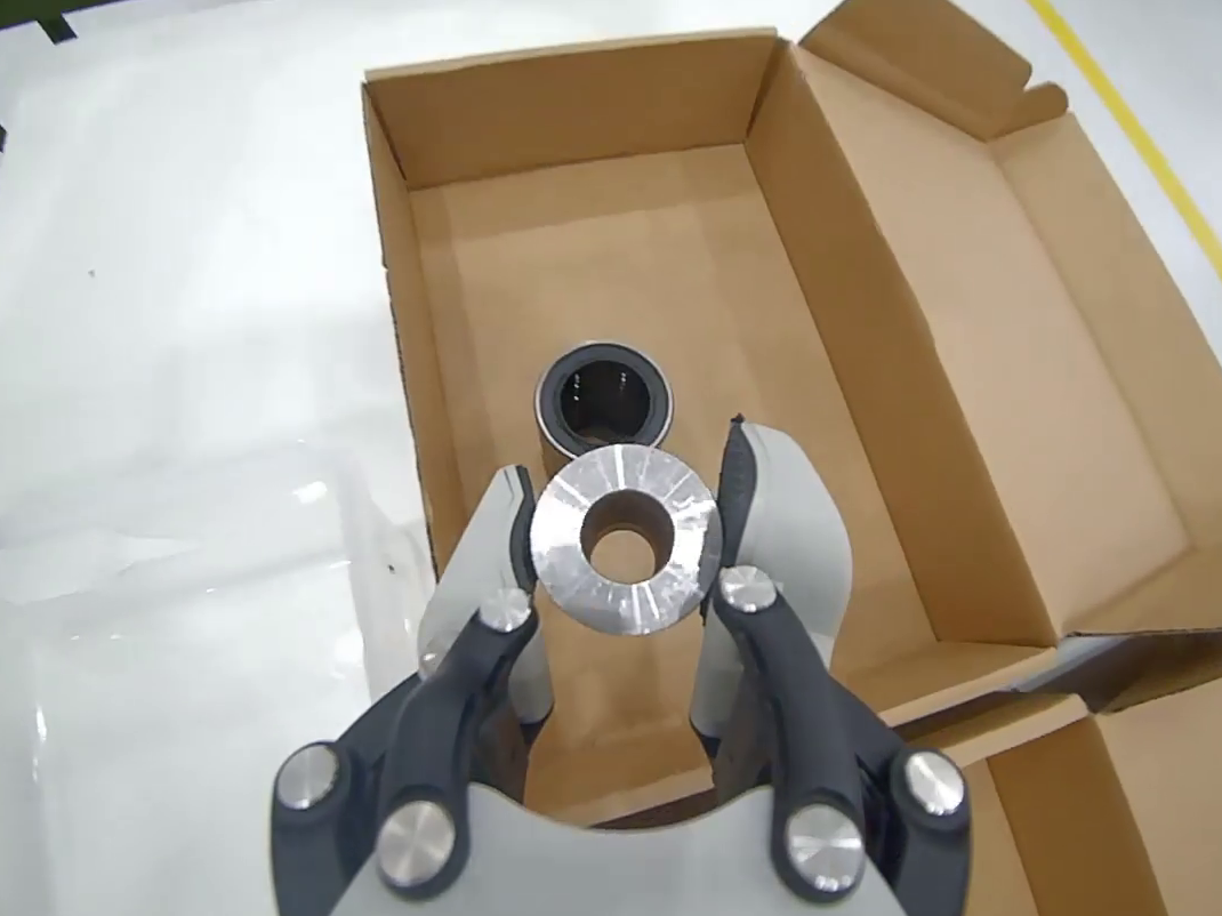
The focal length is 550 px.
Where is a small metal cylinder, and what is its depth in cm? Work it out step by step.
Position in the image: (600, 392)
Opposite edges: (536, 419), (666, 381)
Size in the image = √((666 − 536)² + (419 − 381)²) = 135 px
True size ≈ 4.9 cm
Depth = focal length × true size ÷ size in the image = 550 × 4.9 ÷ 135 = 20.0 cm
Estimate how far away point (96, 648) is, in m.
0.22
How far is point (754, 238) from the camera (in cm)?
30.9
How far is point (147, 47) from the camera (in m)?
0.32
